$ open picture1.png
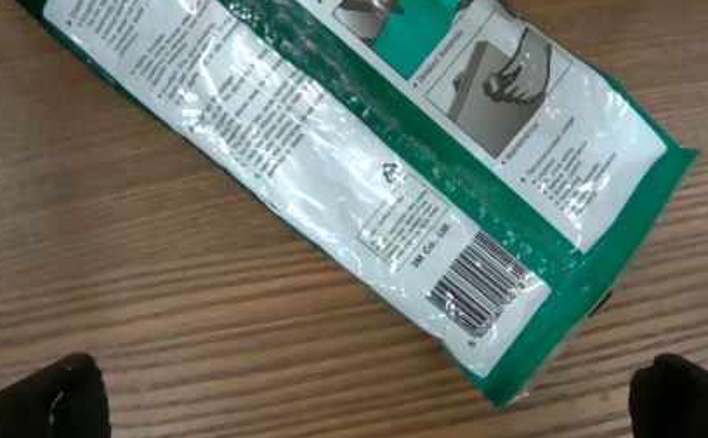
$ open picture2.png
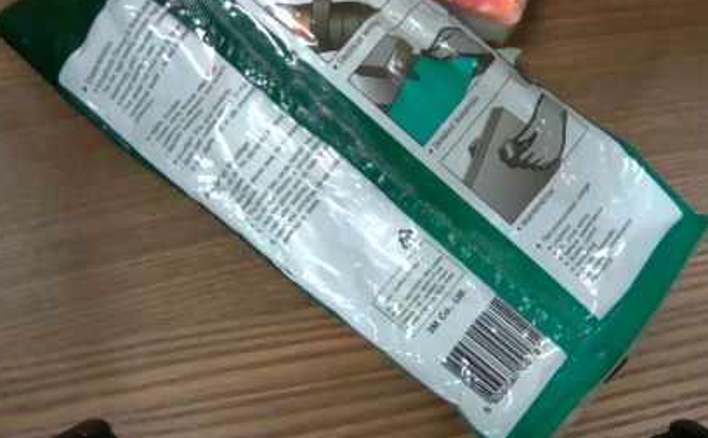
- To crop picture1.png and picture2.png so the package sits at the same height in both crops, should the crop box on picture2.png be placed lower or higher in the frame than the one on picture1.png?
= lower
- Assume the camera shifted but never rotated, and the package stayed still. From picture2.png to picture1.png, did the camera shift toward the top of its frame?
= no
